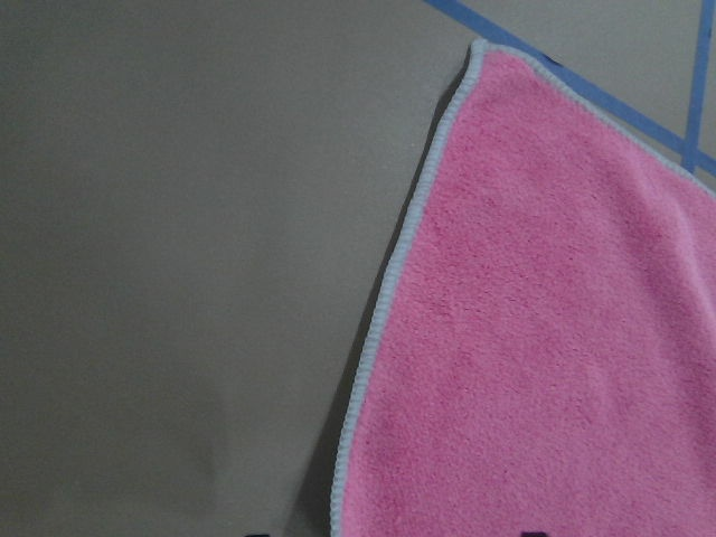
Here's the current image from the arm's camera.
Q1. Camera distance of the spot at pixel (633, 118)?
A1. Approximately 27.3 cm.

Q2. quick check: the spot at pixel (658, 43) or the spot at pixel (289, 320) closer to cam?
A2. Should be the spot at pixel (289, 320).

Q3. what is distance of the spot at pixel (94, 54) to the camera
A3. It's roughly 18.5 cm from the lens.

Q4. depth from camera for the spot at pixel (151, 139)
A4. It's 18.7 cm away.

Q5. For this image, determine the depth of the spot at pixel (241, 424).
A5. Roughly 18.4 cm from the viewpoint.

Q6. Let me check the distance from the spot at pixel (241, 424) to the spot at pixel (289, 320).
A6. That's roughly 4.1 cm.

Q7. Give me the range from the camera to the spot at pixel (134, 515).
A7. Close to 16.9 cm.

